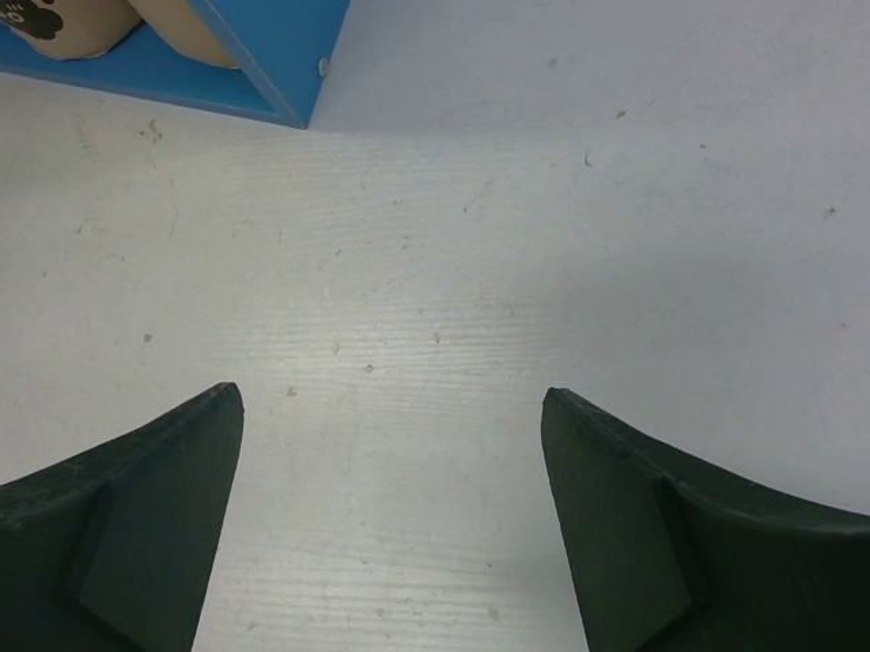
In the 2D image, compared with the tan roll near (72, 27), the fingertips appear lower.
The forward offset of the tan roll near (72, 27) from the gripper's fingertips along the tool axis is 25.9 centimetres.
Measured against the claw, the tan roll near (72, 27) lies left.
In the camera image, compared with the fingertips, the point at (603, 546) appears lower.
